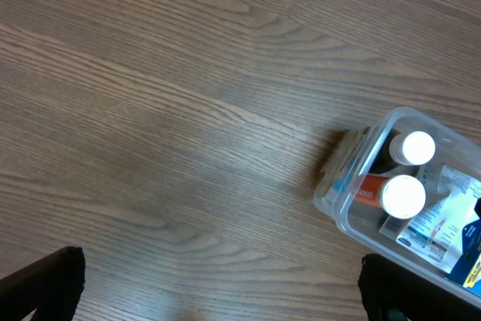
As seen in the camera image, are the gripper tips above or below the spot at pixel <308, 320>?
above
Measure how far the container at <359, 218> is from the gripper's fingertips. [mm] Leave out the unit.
326
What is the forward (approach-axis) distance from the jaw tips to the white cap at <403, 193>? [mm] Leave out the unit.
119
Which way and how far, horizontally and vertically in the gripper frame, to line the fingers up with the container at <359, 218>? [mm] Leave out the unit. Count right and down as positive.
176, 154
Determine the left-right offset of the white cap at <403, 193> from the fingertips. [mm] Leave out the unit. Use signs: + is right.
141
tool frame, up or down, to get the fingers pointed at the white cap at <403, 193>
down
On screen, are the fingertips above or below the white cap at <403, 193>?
below
